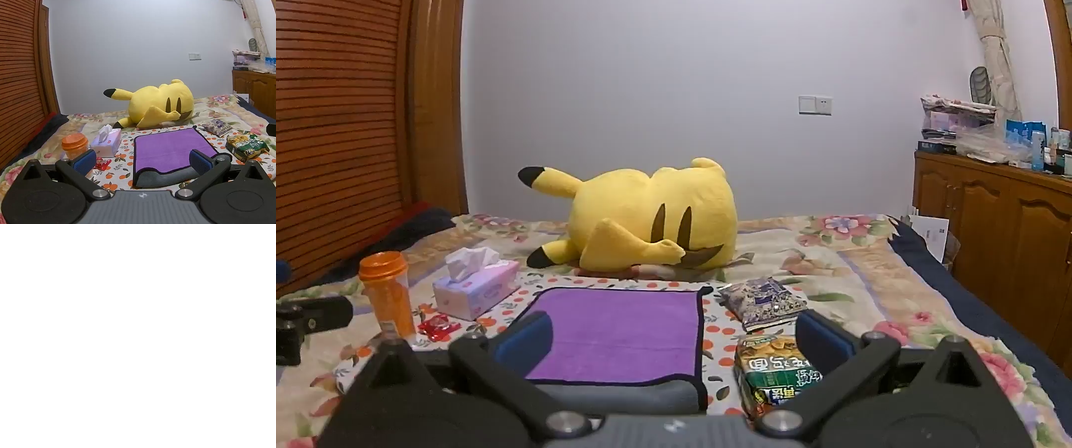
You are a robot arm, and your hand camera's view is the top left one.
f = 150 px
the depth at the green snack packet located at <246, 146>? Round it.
Approximately 38 cm
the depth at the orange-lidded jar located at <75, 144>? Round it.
Approximately 37 cm
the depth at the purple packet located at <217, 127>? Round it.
Approximately 58 cm
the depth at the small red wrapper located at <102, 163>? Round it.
Approximately 47 cm
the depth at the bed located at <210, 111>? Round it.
Approximately 93 cm
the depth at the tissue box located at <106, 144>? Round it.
Approximately 52 cm
